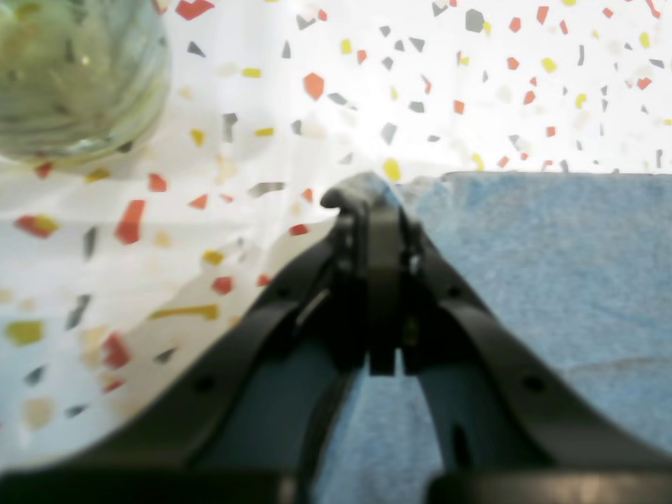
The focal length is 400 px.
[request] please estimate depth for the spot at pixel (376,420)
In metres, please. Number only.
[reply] 0.192
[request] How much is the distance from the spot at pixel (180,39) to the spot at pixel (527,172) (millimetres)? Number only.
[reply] 204
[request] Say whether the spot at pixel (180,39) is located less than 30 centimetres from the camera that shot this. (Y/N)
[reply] Y.
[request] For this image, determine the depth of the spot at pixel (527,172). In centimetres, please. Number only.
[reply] 23.7
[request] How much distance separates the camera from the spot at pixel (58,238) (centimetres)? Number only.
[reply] 18.2
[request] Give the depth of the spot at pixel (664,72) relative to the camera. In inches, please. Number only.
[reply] 11.0
